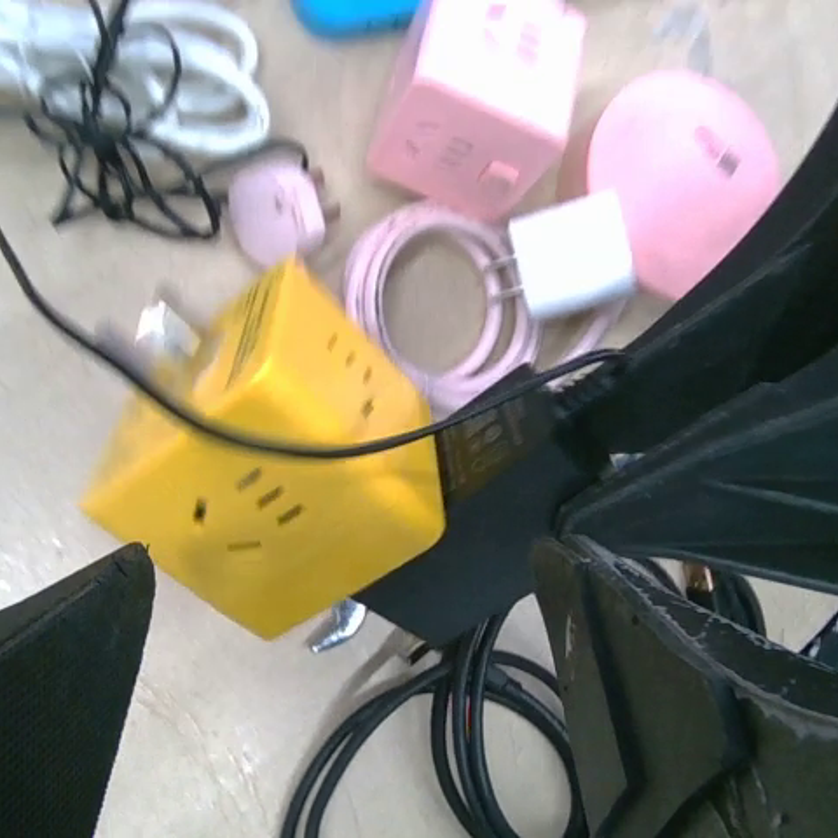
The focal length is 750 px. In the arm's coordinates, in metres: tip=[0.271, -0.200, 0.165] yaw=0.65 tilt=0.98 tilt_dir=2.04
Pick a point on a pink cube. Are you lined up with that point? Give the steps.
Pink cube: at (482, 91)
Going straight down, the gripper lands at: (343, 545)
Gap right in the picture ≈ 0.056 m
Gap up in the picture ≈ 0.147 m
Picture right, in the arm's axes = (cos(yaw), sin(yaw)) = (cos(0.65), sin(0.65)) = (0.796, 0.605)
Picture up, in the arm's axes = (-sin(yaw), cos(yaw)) = (-0.605, 0.796)
Move = gap right × picture right + gap up × picture up = 0.056 × (0.796, 0.605) + 0.147 × (-0.605, 0.796) = (-0.044, 0.151) m
Goal = tip + move = (0.271, -0.200) + (-0.044, 0.151) = (0.227, -0.049) m
Distance to move = √((-0.044)² + 0.151²) = 0.157 m
Lined up (within 0.02 m)? 0.157 ≥ 0.02, so no
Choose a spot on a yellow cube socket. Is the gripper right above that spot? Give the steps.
Yellow cube socket: at (276, 531)
Going straight down, the gripper lands at: (343, 545)
Gap right in the picture ≈ -0.015 m
Gap up in the picture ≈ 0.003 m
Picture right, in the arm's axes = (cos(yaw), sin(yaw)) = (cos(0.65), sin(0.65)) = (0.796, 0.605)
Picture up, in the arm's axes = (-sin(yaw), cos(yaw)) = (-0.605, 0.796)
Move = gap right × picture right + gap up × picture up = -0.015 × (0.796, 0.605) + 0.003 × (-0.605, 0.796) = (-0.014, -0.007) m
Goal = tip + move = (0.271, -0.200) + (-0.014, -0.007) = (0.257, -0.207) m
Distance to move = √((-0.014)² + (-0.007)²) = 0.016 m
Lined up (within 0.02 m)? 0.016 < 0.02, so yes
